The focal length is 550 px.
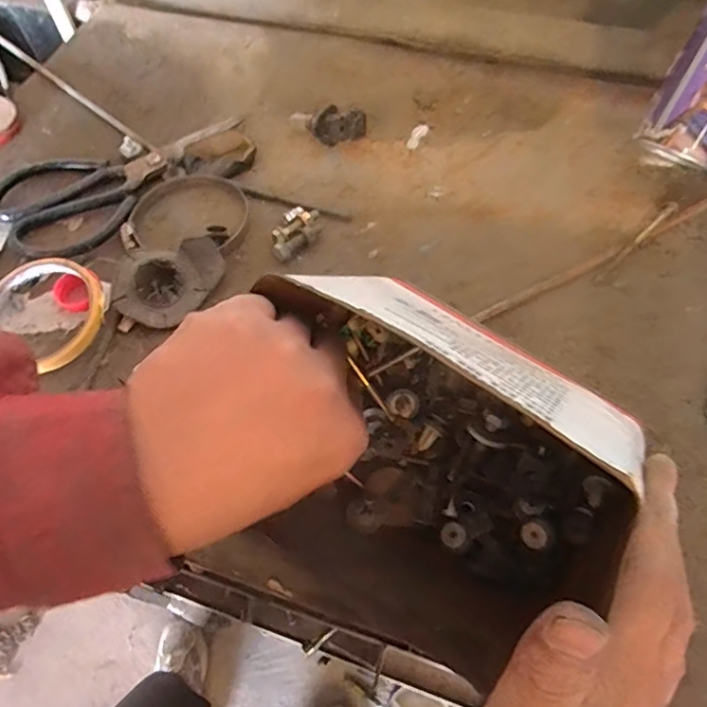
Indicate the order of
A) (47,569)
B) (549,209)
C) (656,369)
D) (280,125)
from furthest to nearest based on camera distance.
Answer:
(280,125)
(549,209)
(656,369)
(47,569)

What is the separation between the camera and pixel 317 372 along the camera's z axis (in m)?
0.199

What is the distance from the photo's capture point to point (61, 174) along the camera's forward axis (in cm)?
46.9

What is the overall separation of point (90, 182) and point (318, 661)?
117.2 cm

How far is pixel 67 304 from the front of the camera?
39.9cm

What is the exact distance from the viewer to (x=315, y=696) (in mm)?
1217

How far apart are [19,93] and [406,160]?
1.249 ft

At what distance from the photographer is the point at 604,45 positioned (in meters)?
0.535

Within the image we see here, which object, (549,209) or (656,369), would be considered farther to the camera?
(549,209)

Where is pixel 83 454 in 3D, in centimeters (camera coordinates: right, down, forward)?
(-8.3, 3.1, 16.9)

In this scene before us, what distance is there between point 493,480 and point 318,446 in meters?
0.122

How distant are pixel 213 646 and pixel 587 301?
119.0cm

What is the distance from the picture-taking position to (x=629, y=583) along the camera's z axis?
7.73 inches

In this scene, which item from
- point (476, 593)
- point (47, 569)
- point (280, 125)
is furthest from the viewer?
point (280, 125)

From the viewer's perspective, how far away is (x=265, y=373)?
0.619 ft

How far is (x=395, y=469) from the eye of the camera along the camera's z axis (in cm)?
29.3

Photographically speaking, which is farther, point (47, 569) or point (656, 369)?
point (656, 369)

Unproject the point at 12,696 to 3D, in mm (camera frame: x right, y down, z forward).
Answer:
(-793, 797, 1264)

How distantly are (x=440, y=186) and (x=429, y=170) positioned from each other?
0.82 inches

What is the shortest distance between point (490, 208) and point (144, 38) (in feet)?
1.352

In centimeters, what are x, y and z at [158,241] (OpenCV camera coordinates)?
(-15.6, -9.0, 44.0)

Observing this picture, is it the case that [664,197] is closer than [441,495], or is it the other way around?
[441,495]

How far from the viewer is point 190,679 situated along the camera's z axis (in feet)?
3.804
